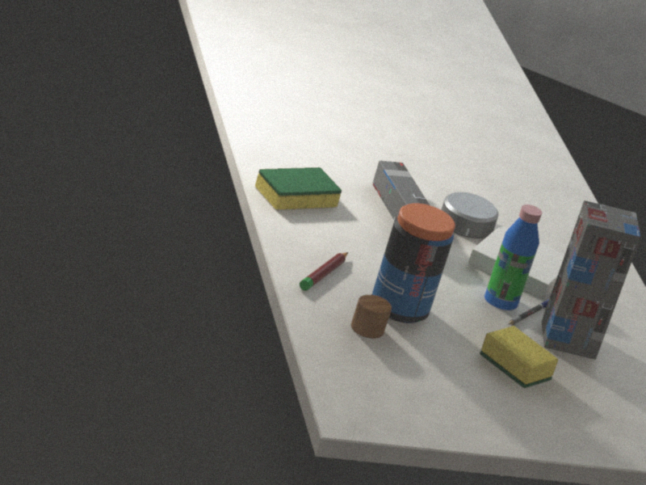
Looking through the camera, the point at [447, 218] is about 3.07 m away.
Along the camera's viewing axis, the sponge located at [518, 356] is 3.03 m out.
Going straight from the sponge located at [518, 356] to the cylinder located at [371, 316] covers 0.21 m.
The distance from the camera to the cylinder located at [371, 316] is 3.02 m.
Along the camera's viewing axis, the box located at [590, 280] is 3.08 m out.
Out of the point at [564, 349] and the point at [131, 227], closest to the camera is the point at [564, 349].
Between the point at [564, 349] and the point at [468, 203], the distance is 0.35 m.
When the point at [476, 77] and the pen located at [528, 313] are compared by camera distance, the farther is the point at [476, 77].
